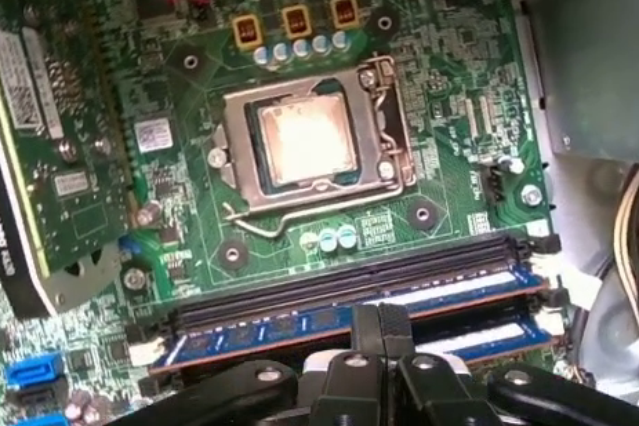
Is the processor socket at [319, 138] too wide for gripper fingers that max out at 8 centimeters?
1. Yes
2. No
2
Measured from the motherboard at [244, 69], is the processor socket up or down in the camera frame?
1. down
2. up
1
